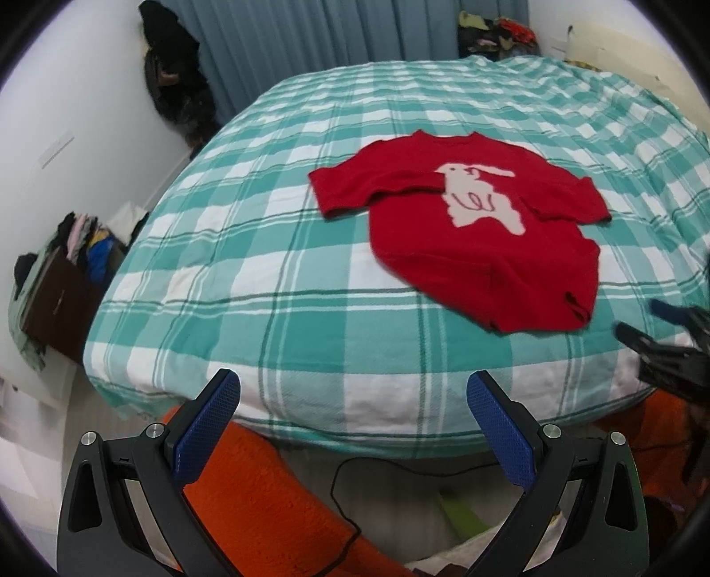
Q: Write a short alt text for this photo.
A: A red sweater with a pale animal design lies on a checked bedspread, with gripper jaws in the foreground.
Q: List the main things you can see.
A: Sweater, bed, checked bedspread, curtains, piles of clothes, orange fabric, cable, gripper jaws
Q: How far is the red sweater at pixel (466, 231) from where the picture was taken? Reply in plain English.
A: From the lens, the red sweater at pixel (466, 231) is about 31.8 cm away.
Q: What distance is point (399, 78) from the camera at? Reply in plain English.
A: The image puts point (399, 78) at a depth of 83.5 cm.
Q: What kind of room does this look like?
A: A bedroom
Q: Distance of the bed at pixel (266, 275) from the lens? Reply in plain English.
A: The distance from the camera to the bed at pixel (266, 275) is 34.1 cm.
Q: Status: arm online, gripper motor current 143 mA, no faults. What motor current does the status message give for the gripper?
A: The gripper motor current is 143 mA.
